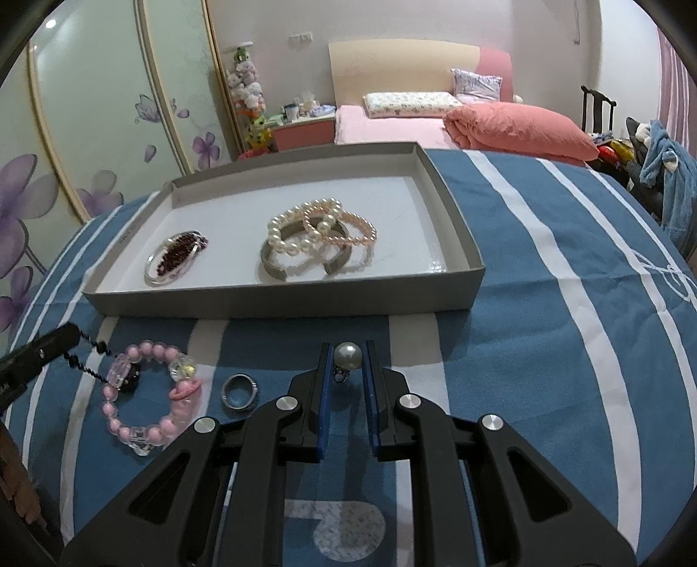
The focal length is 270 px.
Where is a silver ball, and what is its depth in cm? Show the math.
Pixel: (347, 355)
Opposite edges: (347, 342), (347, 370)
Apparent size = 370 - 342 = 28 px
Actual size ~ 1.3 cm
Distance = focal length * actual size / apparent size = 270 * 1.3 / 28 = 12.5 cm
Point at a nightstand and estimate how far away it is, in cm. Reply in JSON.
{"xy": [303, 132], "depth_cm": 167.6}
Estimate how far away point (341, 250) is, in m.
0.184
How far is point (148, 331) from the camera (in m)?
0.165
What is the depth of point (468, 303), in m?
0.146
